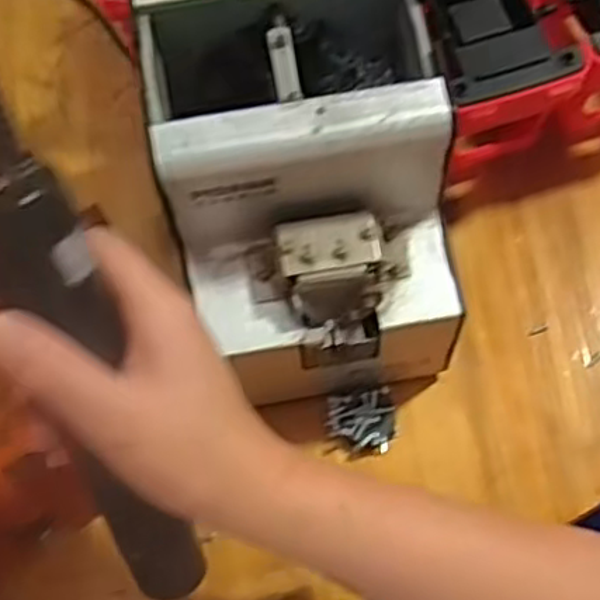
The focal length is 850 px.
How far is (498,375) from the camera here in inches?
18.20

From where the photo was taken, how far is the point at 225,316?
0.393 metres

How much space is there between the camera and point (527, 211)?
0.505 m

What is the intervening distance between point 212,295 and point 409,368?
11.4 centimetres

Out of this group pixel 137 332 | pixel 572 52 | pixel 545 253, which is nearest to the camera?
pixel 137 332

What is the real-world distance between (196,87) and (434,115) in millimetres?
134

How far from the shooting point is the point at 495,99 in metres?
0.431

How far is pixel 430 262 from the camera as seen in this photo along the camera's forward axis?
40.0 cm

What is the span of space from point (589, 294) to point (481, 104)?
130 mm

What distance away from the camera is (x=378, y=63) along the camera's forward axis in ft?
1.435

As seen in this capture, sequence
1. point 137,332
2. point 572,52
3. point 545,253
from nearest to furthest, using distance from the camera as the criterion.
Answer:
1. point 137,332
2. point 572,52
3. point 545,253

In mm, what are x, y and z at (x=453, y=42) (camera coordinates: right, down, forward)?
(76, -124, 441)

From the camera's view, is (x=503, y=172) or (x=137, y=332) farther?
(x=503, y=172)

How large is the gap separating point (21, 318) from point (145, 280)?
0.050 m

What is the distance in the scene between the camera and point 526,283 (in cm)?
48.7

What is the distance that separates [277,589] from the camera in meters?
0.416

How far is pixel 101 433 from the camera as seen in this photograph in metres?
0.278

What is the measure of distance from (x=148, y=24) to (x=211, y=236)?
91 millimetres

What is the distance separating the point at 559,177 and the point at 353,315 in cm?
19.5

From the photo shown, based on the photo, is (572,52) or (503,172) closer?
(572,52)

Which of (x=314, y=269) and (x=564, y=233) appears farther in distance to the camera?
(x=564, y=233)

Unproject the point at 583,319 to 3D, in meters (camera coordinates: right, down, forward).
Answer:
(0.160, 0.012, 0.475)

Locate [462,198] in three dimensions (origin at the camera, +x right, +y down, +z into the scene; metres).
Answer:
(0.096, -0.057, 0.508)
